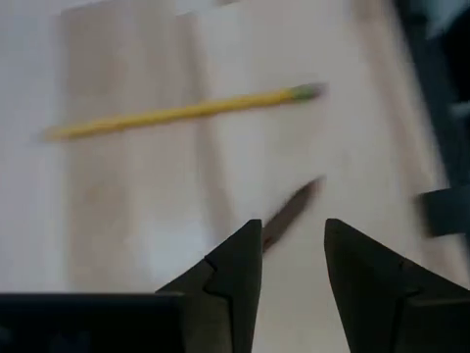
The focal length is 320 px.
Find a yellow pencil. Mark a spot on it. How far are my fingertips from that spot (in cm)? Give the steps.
Where the fingertips would meet: pixel (296, 235), depth ≈ 11.0 cm
Yellow pencil: pixel (305, 92), depth ≈ 20.3 cm
Ahead = object depth - fingertip depth = 20.3 - 11.0 = 9.3 cm
Right of the fingertips ≈ 1.4 cm
Down from the fingertips ≈ -7.5 cm
Distance = √(ahead² + right² + down²) = √(9.3² + 1.4² + (-7.5)²) = 12.0 cm
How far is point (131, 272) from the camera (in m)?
0.19
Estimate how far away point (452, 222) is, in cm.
17.4
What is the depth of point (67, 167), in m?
0.20
